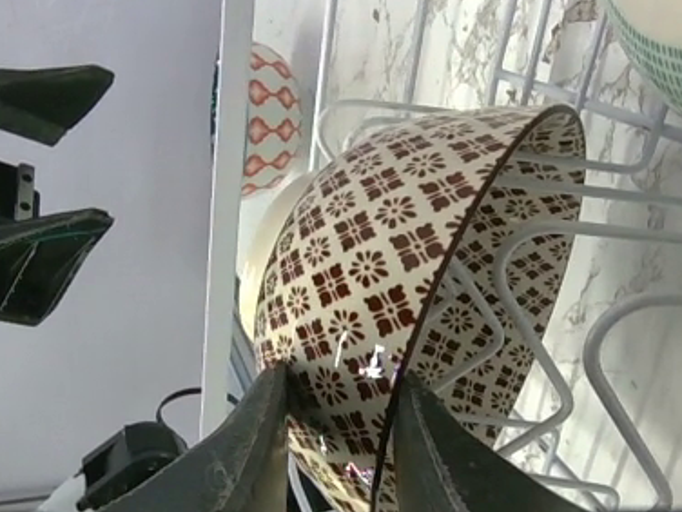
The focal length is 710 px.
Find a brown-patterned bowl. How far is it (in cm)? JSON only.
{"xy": [412, 202], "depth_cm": 14.0}
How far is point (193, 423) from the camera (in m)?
0.890
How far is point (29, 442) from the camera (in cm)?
82.4
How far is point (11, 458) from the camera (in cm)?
82.4
